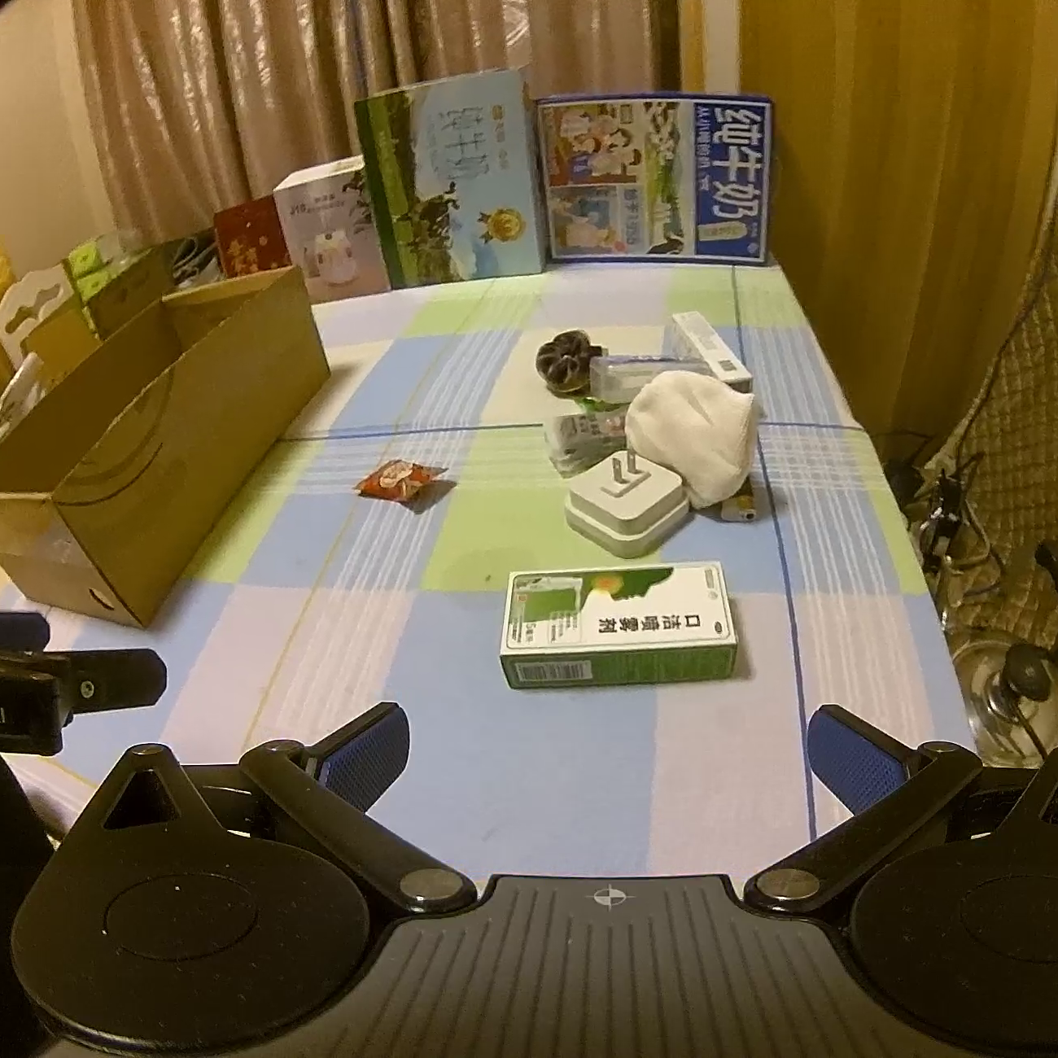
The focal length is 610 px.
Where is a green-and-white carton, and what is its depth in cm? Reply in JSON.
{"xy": [619, 627], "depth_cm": 30.7}
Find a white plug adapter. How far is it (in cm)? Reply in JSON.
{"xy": [627, 501], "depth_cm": 38.3}
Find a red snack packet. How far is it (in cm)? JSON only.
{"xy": [404, 481], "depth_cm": 42.9}
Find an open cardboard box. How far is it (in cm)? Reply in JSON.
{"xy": [123, 481], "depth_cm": 31.5}
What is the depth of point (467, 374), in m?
0.552
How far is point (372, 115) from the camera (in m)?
0.535
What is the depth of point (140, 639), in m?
0.351
